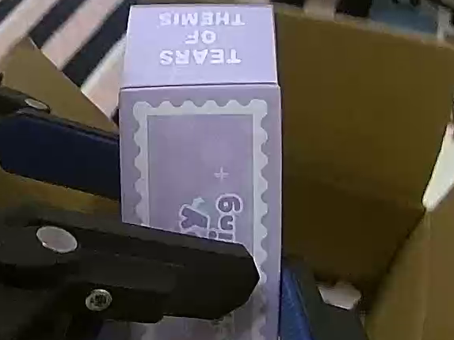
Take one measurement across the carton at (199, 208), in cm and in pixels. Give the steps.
Physical span ≈ 3.7 cm
Edges: (120, 208), (281, 208)
Span in the image = 281 - 120 = 161 px
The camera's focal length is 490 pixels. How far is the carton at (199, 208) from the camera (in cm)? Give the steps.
Depth = focal length × physical span / span in the image = 490 × 3.7 / 161 = 11.3 cm
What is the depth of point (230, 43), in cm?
11.6
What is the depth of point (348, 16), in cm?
43.3
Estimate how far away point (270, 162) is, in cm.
11.1
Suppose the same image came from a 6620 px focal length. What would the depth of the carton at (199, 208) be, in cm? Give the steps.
Depth = focal length × physical span / span in the image = 6620 × 3.7 / 161 = 152.1 cm
